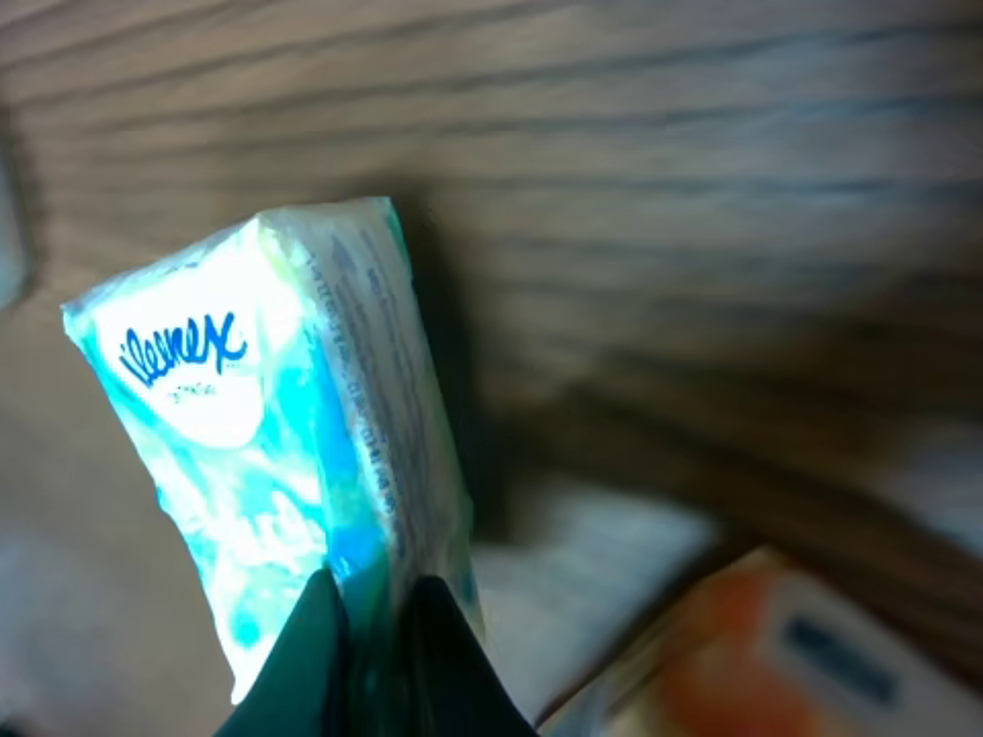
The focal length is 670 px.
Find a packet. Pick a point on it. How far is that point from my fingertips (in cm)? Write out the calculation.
Where the fingertips would meet: at (396, 609), depth ≈ 9.5 cm
Packet: at (250, 340), depth ≈ 8.0 cm
Forward = object depth − fingertip depth = 8.0 − 9.5 = -1.5 cm
Right of the fingertips ≈ -1.8 cm
Down from the fingertips ≈ -3.8 cm
Straight-line distance = √(forward² + right² + down²) = √((-1.5)² + (-1.8)² + (-3.8)²) = 4.5 cm
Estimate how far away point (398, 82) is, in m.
0.092
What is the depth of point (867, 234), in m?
0.067
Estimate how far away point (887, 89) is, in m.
0.062
